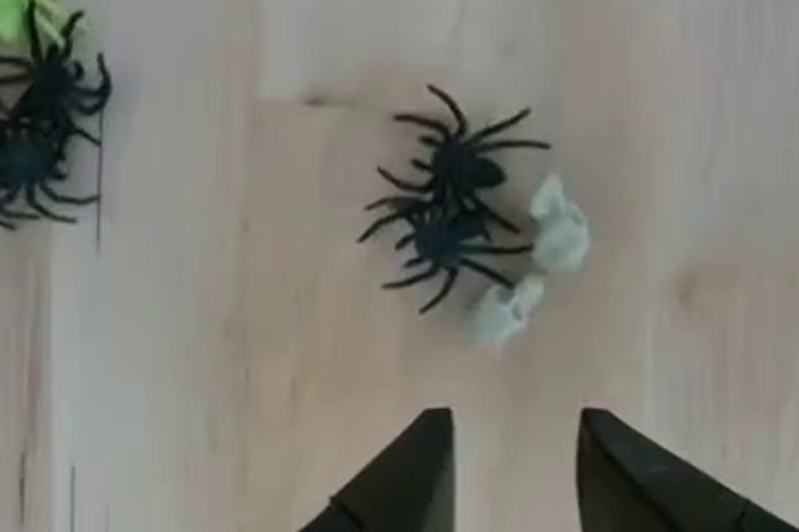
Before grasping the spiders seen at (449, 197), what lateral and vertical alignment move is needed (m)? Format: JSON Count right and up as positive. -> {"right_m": -0.014, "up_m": 0.028}
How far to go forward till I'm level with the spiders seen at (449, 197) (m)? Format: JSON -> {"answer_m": 0.055}
